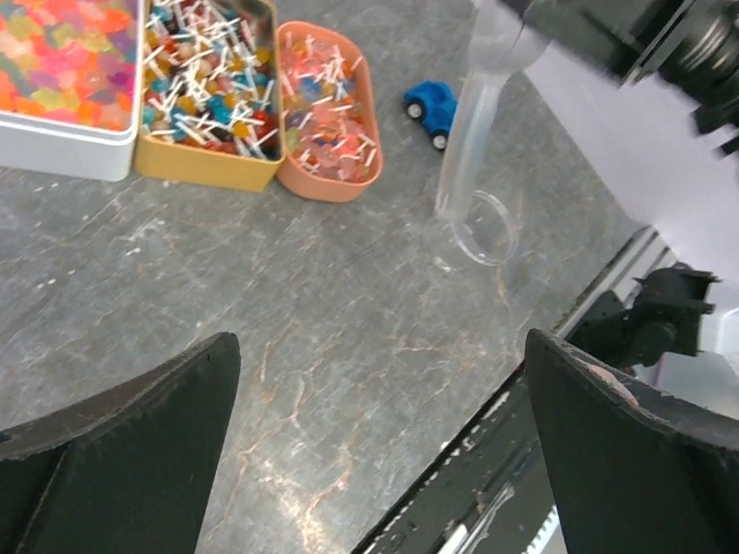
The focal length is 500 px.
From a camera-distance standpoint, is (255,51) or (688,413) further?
(255,51)

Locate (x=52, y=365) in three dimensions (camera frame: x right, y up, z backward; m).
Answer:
(-0.212, -0.059, -0.338)

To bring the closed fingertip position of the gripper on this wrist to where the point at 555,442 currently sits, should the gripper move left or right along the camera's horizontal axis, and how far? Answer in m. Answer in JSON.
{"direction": "right", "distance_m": 0.042}

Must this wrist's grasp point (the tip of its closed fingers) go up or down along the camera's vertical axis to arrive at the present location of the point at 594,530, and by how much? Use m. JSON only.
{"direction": "down", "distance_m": 0.032}

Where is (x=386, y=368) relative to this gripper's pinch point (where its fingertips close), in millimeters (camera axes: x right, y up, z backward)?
(13, -65, -308)

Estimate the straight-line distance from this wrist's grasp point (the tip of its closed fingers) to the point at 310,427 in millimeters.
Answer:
279

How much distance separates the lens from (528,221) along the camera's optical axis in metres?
0.637

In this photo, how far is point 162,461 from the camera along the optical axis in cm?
10.0

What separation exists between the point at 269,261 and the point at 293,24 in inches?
9.67

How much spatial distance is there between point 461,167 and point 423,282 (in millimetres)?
182

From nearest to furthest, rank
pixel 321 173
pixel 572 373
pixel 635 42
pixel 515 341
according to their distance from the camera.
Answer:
pixel 572 373
pixel 635 42
pixel 321 173
pixel 515 341

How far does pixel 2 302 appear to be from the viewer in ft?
1.107

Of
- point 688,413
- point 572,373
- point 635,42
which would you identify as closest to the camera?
point 688,413

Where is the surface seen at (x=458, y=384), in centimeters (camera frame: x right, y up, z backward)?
(8.8, -10.6, -48.8)

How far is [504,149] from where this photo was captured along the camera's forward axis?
0.671m

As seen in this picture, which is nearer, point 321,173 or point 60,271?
point 60,271

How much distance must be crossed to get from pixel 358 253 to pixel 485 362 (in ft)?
0.572

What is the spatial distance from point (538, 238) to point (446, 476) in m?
0.332

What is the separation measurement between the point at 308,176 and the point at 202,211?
9.6 centimetres

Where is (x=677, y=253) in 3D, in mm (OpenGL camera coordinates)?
(495, 38, -781)

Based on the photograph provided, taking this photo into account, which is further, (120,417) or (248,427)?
(248,427)

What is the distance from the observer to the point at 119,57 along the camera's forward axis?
1.389 ft

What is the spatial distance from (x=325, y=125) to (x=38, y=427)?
0.439 meters

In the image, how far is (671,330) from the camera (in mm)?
475

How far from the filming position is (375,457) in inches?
16.55

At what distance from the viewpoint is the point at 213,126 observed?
1.448ft

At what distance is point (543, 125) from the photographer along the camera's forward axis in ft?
2.435
